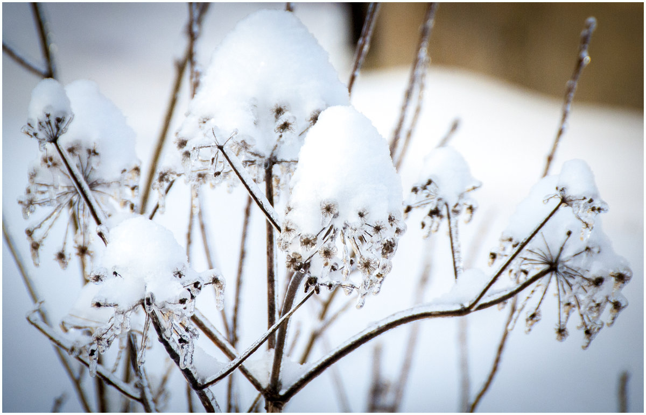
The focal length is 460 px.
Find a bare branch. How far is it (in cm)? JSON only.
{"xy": [573, 86], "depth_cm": 27.6}
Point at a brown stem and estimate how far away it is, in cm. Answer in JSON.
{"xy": [168, 115], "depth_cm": 28.5}
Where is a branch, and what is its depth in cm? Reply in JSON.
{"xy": [399, 322], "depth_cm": 19.4}
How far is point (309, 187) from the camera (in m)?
0.178
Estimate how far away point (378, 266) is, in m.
0.178
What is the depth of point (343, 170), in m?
0.179
